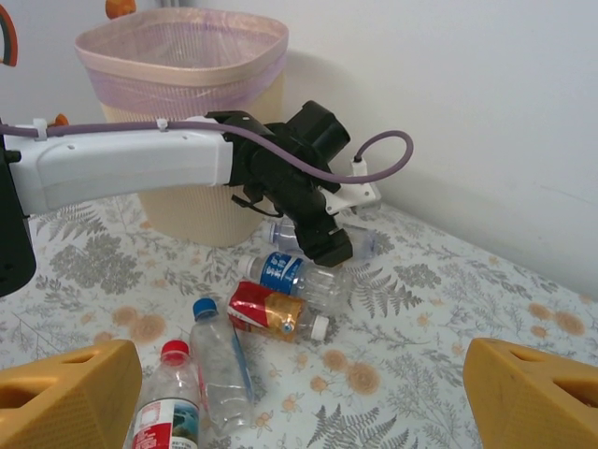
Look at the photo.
The red-labelled bottle at [263, 311] — how long is it? [mm] -> 128 millimetres
Does the red-labelled bottle at [263, 311] have a width larger than 80 millimetres? Answer yes or no. -> no
Determine the distance from the blue cap at [204, 306] to the red-labelled bottle at [263, 311]. [mm] -> 81 millimetres
From this vantage point, how far off is the blue cap? [mm] -> 479 millimetres
Tell me the distance from the camera to the red-labelled bottle at [263, 311]. [mm] -> 460 millimetres
